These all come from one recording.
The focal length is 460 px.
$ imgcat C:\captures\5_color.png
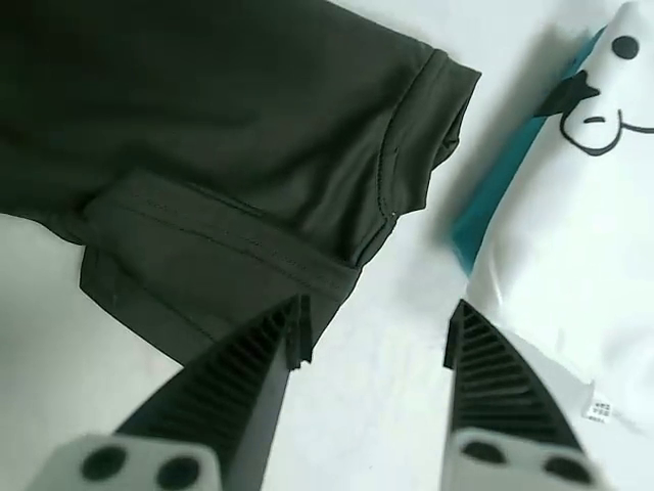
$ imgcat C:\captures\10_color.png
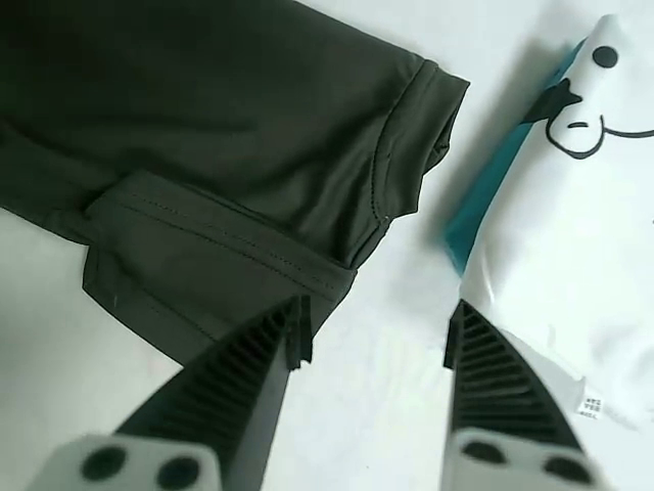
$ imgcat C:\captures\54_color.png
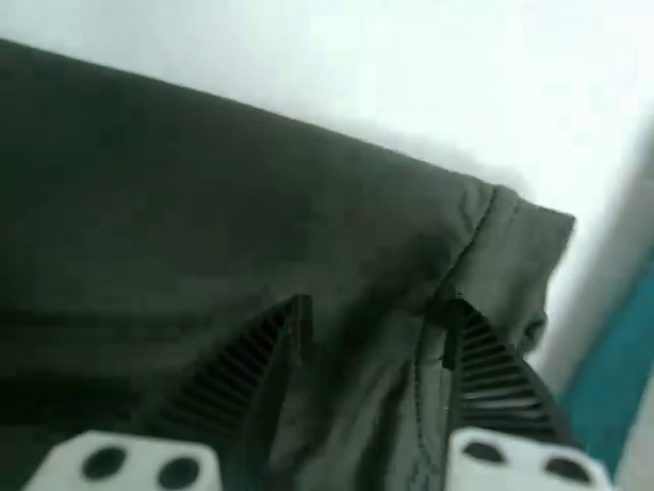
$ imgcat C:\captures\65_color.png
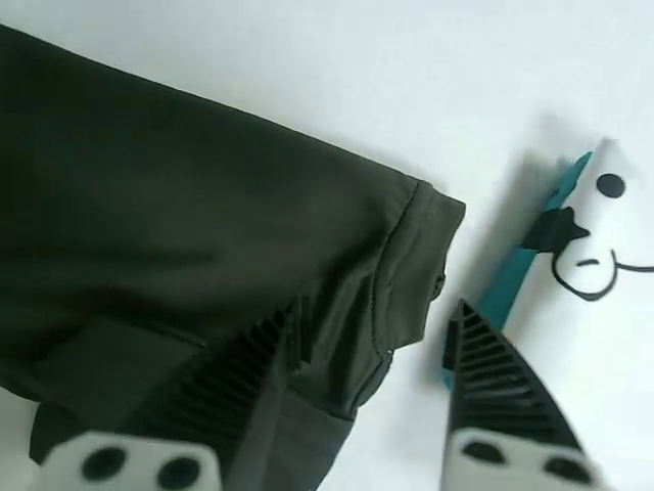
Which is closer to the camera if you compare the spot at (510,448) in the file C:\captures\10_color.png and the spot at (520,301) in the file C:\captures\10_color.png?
The spot at (510,448) in the file C:\captures\10_color.png.

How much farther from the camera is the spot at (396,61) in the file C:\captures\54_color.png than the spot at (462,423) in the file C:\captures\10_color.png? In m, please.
0.059 m.

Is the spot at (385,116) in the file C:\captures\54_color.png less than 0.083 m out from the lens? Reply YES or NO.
NO.

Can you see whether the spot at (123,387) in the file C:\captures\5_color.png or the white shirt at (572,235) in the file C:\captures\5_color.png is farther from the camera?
The spot at (123,387) in the file C:\captures\5_color.png.

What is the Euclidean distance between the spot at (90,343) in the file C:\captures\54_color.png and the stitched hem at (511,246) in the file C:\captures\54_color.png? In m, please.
0.133 m.

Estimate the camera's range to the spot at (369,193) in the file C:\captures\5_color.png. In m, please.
0.236 m.

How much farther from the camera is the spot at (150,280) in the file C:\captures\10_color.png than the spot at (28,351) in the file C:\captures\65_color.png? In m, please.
0.051 m.

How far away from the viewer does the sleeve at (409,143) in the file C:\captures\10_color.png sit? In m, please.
0.239 m.

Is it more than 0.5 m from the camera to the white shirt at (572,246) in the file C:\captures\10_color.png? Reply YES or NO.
NO.

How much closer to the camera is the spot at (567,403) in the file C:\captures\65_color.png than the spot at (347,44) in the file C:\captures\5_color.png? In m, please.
0.036 m.

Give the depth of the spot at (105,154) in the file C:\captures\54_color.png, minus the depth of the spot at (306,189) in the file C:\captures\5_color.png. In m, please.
-0.099 m.

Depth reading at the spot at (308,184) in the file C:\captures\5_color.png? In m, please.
0.235 m.

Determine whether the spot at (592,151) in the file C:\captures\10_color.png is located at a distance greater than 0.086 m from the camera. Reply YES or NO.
YES.

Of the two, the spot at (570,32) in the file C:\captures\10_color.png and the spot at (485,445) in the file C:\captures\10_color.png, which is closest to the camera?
The spot at (485,445) in the file C:\captures\10_color.png.

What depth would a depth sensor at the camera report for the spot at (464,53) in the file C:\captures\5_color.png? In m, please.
0.229 m.

